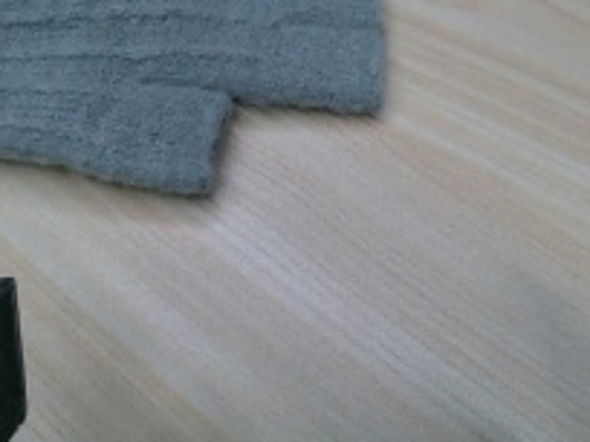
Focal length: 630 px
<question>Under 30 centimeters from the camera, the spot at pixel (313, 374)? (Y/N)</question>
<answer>Y</answer>
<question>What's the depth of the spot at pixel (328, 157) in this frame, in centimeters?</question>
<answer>15.1 centimeters</answer>
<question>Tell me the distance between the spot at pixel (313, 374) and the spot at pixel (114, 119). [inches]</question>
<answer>2.9 inches</answer>
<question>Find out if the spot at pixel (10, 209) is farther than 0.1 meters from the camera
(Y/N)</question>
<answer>Y</answer>
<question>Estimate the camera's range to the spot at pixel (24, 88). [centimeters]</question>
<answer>14.5 centimeters</answer>
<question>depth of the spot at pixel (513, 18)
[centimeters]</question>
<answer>17.7 centimeters</answer>
